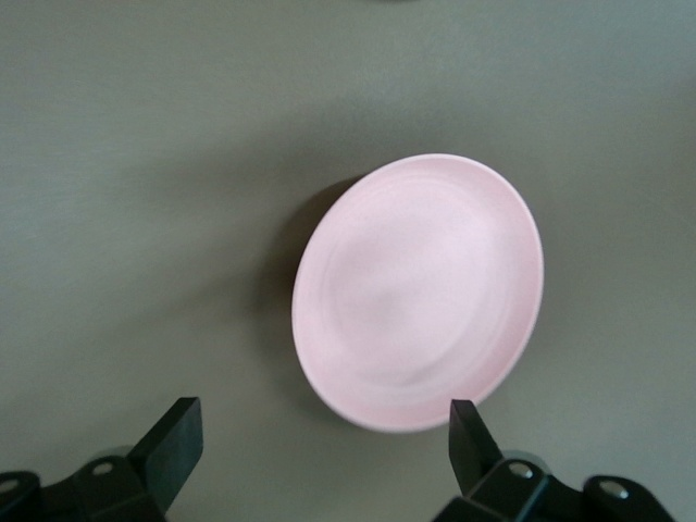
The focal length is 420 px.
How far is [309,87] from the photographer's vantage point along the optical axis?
272 mm

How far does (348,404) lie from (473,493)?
0.210 metres

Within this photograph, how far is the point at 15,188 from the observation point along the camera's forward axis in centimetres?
22.7

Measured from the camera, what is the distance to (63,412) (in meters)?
0.255

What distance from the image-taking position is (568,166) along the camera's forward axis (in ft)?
1.176

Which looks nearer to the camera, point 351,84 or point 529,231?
point 351,84

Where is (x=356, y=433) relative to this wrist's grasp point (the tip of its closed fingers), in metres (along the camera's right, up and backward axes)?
(0.014, -0.071, -0.169)

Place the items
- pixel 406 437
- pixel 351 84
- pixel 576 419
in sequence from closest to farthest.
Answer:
pixel 351 84
pixel 406 437
pixel 576 419

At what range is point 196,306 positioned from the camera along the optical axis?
0.892 feet

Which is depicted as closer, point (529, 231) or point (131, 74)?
point (131, 74)

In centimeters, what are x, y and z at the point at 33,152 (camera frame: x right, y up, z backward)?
(-17.3, 6.1, -22.7)

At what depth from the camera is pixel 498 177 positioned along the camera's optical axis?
291 mm

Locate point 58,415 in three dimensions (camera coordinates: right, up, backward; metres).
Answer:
(-0.179, -0.092, -0.254)

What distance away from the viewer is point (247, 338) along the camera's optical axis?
0.288m

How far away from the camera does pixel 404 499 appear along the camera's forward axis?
36.2 cm

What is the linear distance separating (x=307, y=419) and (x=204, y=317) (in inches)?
4.35

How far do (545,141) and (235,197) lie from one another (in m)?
0.253

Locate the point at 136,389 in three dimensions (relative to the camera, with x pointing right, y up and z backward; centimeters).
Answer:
(-13.7, -7.9, -26.8)

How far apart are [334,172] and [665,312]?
0.390 meters

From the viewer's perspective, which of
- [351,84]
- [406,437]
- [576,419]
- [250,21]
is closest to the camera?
[250,21]

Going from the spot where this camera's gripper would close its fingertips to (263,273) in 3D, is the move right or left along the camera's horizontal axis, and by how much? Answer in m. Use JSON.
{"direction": "left", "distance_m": 0.049}

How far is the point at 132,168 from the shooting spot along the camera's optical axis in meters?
0.245

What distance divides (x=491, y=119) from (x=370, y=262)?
147mm

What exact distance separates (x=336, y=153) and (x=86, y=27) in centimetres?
15.5

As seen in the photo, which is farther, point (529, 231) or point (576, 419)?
point (576, 419)

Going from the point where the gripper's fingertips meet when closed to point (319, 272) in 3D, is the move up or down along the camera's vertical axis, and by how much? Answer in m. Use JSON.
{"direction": "up", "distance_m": 0.058}

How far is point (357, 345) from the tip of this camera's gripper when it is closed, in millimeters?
145
